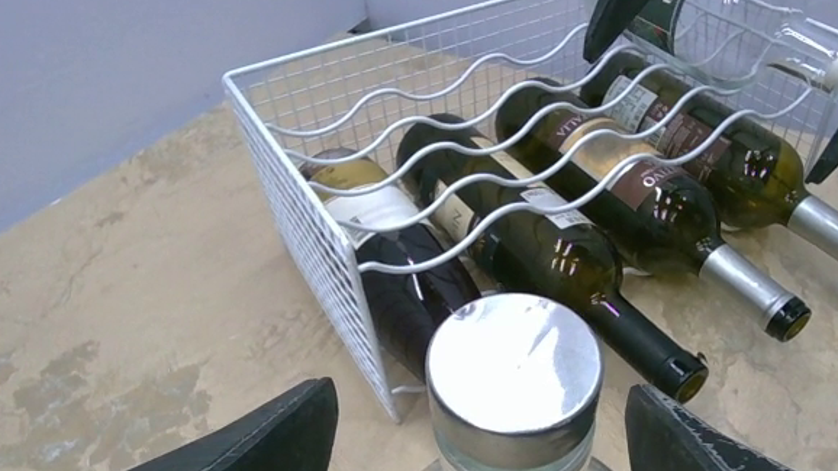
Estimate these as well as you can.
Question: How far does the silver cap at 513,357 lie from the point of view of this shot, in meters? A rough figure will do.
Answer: 0.12 m

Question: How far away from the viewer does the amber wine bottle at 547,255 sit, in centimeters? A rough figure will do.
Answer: 39 cm

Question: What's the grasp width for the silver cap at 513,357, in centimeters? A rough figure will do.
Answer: 3 cm

